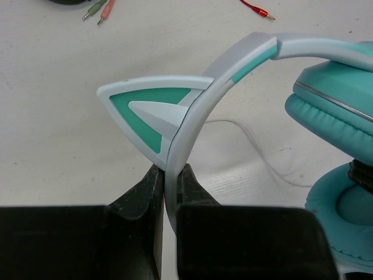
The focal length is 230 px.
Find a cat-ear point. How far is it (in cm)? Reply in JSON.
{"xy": [146, 114], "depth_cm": 11.2}
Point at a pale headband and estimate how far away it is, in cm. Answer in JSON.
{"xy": [195, 110], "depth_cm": 10.7}
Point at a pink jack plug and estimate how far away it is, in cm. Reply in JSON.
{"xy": [106, 11], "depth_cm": 34.2}
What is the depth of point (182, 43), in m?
0.352
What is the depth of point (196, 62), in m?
0.354
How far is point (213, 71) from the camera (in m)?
0.107
